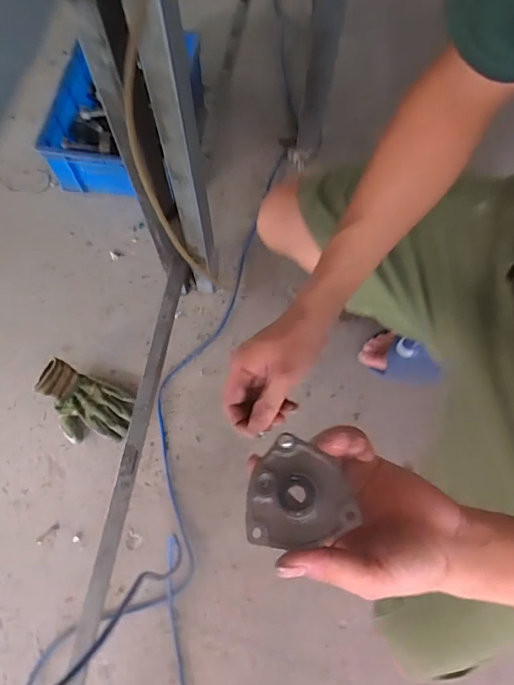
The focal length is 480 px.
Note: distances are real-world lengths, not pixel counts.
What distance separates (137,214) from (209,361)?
1.410ft

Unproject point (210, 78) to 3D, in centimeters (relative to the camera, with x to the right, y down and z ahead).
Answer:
(-13.0, -73.8, 132.9)

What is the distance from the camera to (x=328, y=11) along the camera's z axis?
2.662 ft

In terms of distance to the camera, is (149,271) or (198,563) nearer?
(198,563)

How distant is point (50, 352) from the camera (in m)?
1.009

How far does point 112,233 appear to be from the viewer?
3.743 feet

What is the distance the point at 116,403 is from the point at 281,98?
91.3 centimetres

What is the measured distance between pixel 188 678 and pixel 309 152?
1126mm

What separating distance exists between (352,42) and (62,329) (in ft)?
2.695

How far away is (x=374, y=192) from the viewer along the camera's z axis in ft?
1.432

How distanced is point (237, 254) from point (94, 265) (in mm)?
326

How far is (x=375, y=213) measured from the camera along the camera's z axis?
439 millimetres

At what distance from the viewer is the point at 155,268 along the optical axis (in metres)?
1.095

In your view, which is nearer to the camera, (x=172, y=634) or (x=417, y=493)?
(x=417, y=493)

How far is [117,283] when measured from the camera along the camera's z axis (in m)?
1.079

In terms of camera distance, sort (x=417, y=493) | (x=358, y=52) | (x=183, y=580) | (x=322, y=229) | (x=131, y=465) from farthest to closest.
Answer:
(x=358, y=52), (x=183, y=580), (x=131, y=465), (x=322, y=229), (x=417, y=493)

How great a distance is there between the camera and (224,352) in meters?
1.003

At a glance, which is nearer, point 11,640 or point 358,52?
point 11,640

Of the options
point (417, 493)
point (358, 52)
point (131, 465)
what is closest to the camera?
point (417, 493)

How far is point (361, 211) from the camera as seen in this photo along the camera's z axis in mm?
440

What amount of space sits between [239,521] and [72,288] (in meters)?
0.615

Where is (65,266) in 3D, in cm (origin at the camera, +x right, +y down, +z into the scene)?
(-43.0, -17.1, 107.3)

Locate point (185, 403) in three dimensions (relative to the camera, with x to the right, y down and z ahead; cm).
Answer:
(-14.6, 12.4, 97.3)
